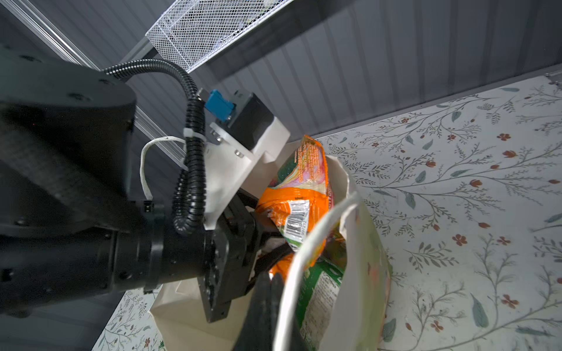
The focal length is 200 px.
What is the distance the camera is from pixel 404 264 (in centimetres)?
32.0

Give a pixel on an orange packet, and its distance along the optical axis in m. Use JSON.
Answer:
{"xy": [292, 197], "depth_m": 0.177}

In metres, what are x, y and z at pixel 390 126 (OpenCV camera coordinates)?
(0.311, -0.108, 0.510)

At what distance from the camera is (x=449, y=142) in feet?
1.327

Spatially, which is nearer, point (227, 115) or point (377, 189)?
point (227, 115)

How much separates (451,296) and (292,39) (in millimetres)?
555

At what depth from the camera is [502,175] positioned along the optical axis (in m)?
0.325

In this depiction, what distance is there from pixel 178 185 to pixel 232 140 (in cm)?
5.2

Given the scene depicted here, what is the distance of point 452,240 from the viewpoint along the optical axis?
0.307m

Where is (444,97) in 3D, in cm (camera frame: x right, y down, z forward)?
(42.9, -16.9, 48.4)

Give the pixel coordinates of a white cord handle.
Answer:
(306, 249)

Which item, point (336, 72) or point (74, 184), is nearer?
point (74, 184)

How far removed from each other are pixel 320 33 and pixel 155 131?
0.747 metres

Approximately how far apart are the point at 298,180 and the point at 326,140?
0.459 m

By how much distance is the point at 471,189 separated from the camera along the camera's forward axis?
335 millimetres

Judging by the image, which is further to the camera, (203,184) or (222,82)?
(222,82)

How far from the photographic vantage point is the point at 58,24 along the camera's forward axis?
617 millimetres

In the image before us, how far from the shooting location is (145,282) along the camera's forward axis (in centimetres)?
13.0

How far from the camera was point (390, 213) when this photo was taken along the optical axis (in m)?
0.380
